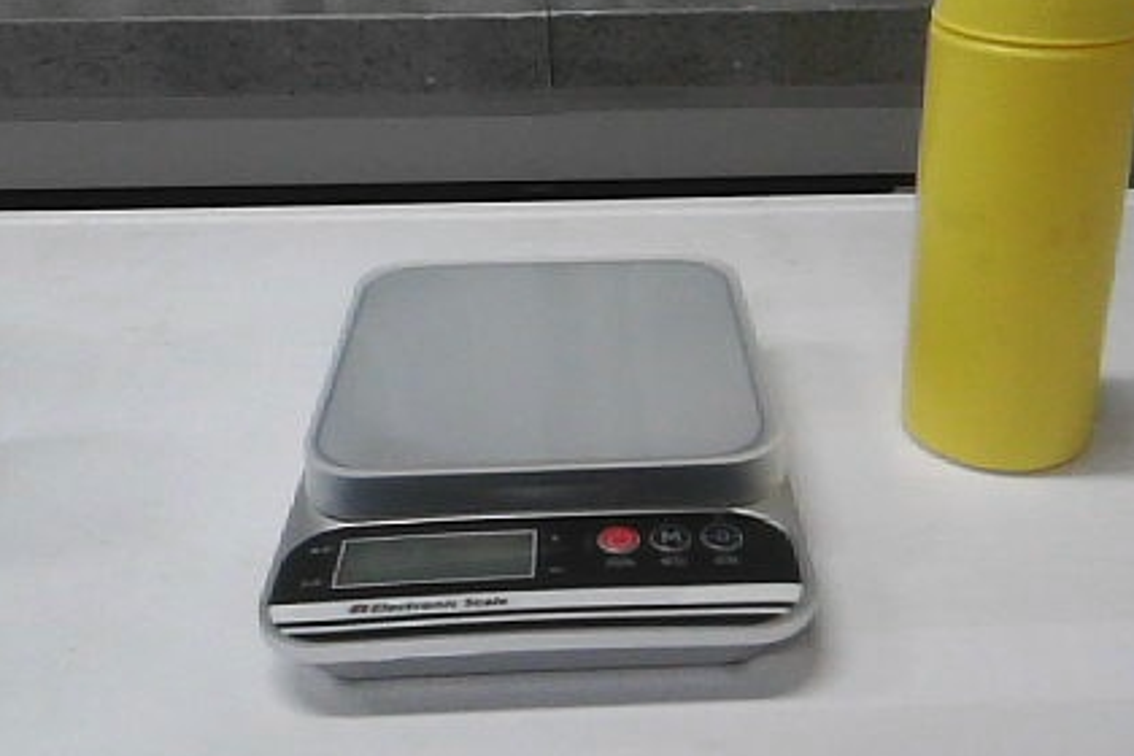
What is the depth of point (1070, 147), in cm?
38.9
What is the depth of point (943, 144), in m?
0.410
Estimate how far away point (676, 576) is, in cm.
34.9
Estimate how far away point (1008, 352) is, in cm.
41.6
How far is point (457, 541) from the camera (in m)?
0.373
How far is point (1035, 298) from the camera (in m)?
0.408
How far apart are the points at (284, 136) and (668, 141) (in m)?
0.192
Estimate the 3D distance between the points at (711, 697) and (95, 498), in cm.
21.4
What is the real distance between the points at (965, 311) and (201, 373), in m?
0.282
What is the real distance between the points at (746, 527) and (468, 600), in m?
0.080
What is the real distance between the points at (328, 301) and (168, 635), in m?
0.214
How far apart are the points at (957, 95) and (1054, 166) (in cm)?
3.6
